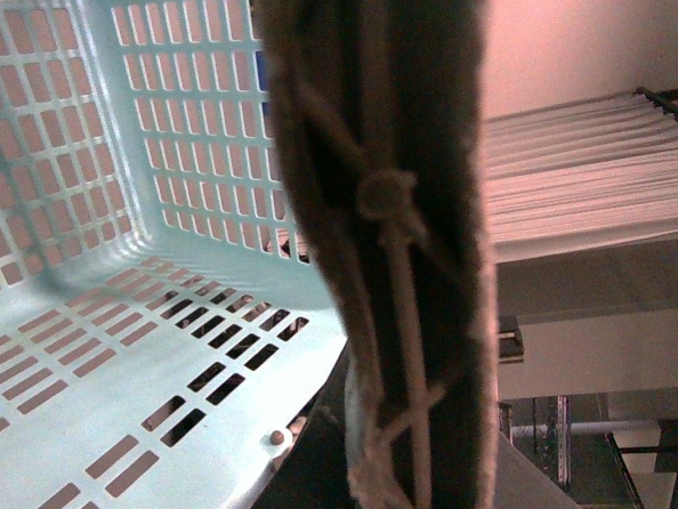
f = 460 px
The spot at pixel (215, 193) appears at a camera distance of 32 cm.
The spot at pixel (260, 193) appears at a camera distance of 31 cm.
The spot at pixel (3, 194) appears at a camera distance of 27 cm.
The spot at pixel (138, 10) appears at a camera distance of 28 cm.
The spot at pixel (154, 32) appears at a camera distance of 29 cm.
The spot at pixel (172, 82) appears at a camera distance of 29 cm.
